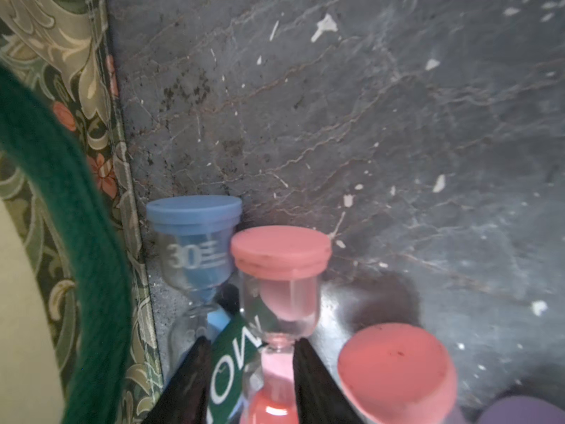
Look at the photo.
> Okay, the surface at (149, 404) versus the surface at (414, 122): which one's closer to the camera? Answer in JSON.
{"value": "surface at (414, 122)"}
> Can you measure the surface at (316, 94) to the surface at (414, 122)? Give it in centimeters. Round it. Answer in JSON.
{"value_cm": 4}
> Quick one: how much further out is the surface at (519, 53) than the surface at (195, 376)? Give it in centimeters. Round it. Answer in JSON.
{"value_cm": 2}
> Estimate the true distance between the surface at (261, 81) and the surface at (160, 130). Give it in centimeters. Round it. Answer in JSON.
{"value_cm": 6}
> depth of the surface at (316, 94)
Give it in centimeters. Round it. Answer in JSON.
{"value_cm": 11}
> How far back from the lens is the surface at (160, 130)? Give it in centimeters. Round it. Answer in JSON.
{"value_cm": 13}
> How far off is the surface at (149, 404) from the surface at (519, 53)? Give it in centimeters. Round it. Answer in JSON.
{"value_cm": 27}
